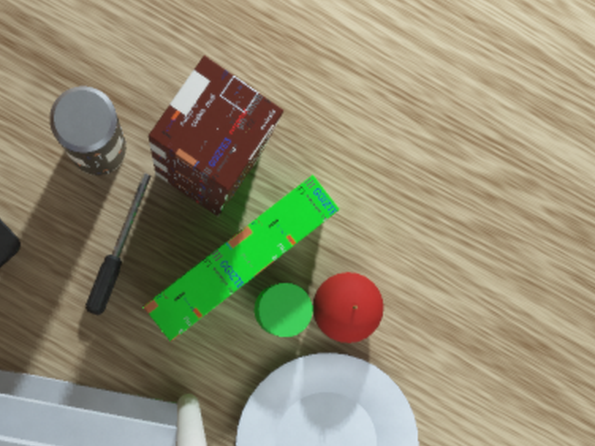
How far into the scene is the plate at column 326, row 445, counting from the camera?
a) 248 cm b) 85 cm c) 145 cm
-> b
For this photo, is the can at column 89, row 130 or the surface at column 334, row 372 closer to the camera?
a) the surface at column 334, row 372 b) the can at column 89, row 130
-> b
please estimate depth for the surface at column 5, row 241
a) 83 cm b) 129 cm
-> a
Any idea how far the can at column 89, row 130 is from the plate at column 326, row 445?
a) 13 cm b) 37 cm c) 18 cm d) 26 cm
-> b
